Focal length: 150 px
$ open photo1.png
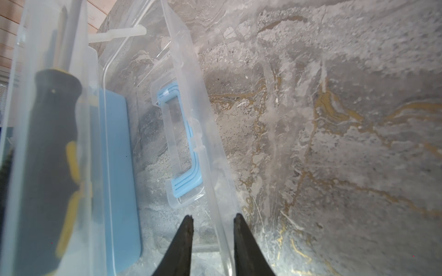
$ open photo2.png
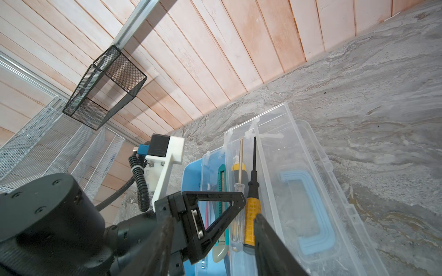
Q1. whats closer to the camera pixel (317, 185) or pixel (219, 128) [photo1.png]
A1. Pixel (317, 185).

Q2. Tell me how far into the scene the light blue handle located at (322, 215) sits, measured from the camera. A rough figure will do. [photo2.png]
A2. About 10 inches from the camera.

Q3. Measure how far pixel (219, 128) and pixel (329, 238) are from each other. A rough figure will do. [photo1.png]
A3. 4 inches or so.

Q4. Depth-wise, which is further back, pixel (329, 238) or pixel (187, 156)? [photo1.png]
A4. Pixel (187, 156) is farther.

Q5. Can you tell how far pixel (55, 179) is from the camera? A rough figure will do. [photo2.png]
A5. 5 inches from the camera.

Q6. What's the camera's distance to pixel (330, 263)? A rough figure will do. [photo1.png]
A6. 4 inches or so.

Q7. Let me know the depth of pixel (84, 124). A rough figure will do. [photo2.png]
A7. It's about 26 inches away.

